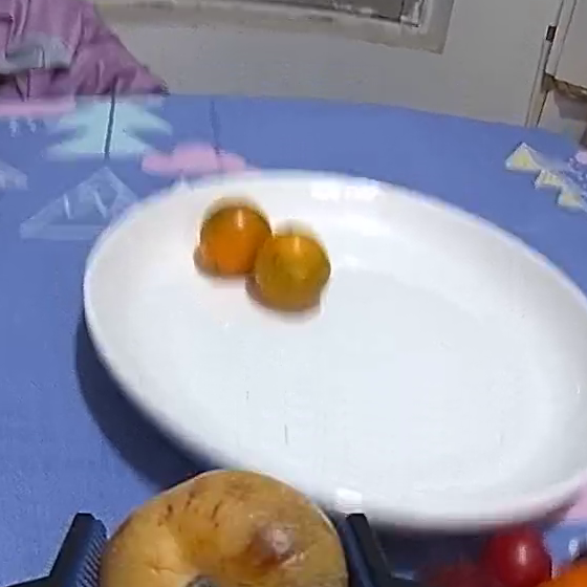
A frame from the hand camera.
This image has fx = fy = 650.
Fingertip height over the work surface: 7 cm
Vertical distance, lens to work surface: 19 cm
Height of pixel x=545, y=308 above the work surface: 2 cm
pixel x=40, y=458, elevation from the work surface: 0 cm
